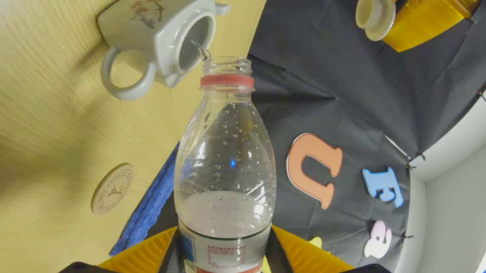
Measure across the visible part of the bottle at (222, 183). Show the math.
Real span ≈ 5.4 cm
Edge pixels: (174, 183), (276, 183)
Span in pixels = 276 − 174 = 102 px
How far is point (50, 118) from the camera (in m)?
0.13
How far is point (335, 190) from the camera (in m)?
0.79
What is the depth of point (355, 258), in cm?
67.1
